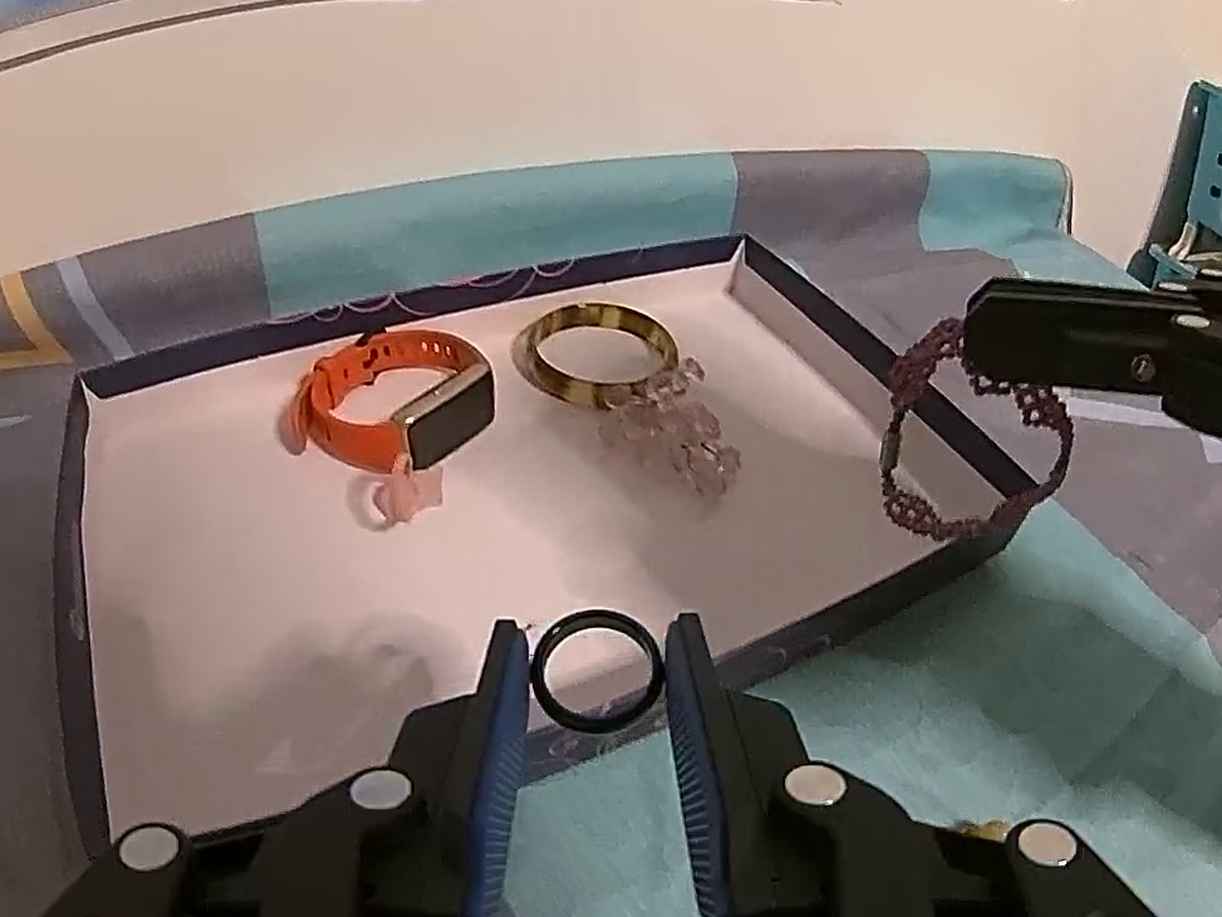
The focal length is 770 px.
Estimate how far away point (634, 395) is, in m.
0.283
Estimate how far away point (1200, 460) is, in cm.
30.8
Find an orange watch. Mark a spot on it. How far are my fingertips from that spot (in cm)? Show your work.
Where the fingertips would meet: at (590, 645), depth ≈ 13.1 cm
Orange watch: at (450, 412), depth ≈ 25.6 cm
Forward = object depth - fingertip depth = 25.6 - 13.1 = 12.5 cm
Right of the fingertips ≈ -4.7 cm
Down from the fingertips ≈ -4.5 cm
Distance = √(forward² + right² + down²) = √(12.5² + (-4.7)² + (-4.5)²) = 14.1 cm
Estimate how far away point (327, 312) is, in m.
0.279
